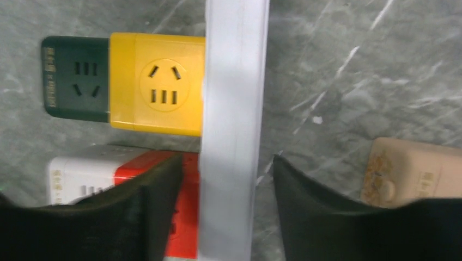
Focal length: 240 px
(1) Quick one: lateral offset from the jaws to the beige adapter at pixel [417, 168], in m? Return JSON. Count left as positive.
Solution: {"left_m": -0.105}
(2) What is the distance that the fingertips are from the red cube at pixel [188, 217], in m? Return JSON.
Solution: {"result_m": 0.044}
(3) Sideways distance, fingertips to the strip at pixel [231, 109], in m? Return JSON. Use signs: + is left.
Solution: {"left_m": -0.004}
